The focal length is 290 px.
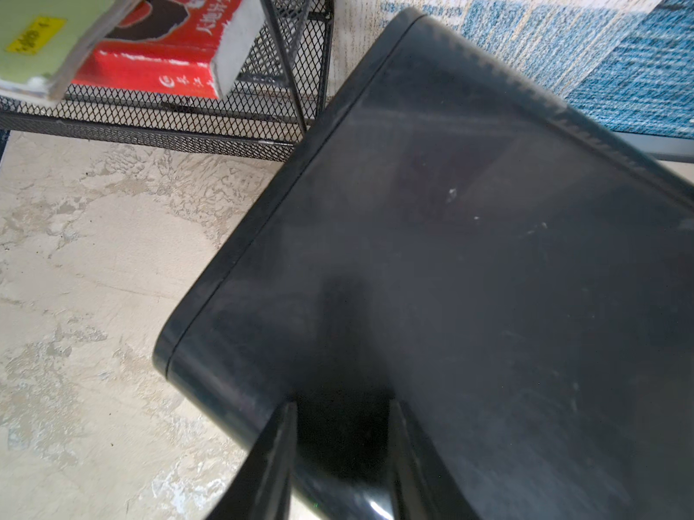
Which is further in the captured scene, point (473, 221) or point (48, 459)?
point (48, 459)

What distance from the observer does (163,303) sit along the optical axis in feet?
0.922

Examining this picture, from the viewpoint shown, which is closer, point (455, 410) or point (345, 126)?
point (455, 410)

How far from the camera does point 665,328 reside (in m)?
0.100

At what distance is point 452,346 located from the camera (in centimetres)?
10.0

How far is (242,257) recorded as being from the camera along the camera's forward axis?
10.3 centimetres

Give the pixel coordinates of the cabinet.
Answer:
(483,225)

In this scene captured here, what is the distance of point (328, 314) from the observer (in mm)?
100

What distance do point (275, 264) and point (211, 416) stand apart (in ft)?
0.162

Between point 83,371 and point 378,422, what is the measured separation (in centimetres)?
31.7

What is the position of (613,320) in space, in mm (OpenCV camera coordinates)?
(92, 20, 100)

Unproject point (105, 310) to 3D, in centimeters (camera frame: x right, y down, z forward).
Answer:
(-23.0, 4.5, 28.0)

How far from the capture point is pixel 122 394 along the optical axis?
0.271 meters

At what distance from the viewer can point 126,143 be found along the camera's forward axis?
0.987 feet

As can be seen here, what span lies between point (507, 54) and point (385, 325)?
0.916ft

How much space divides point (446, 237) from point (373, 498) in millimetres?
82

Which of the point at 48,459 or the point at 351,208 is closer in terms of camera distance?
the point at 351,208

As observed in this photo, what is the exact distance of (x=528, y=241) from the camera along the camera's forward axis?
0.106m
